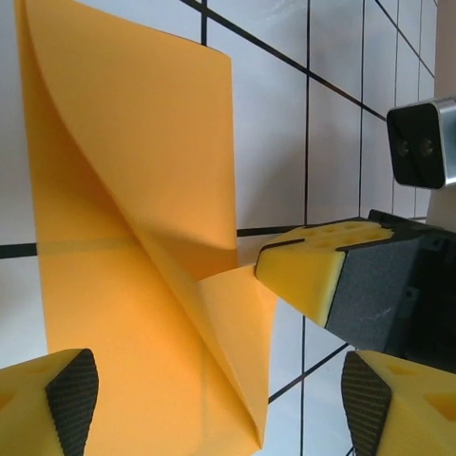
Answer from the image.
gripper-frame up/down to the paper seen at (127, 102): up by 5.3 cm
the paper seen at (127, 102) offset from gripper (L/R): left by 3.3 cm
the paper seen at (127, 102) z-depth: 13.6 cm
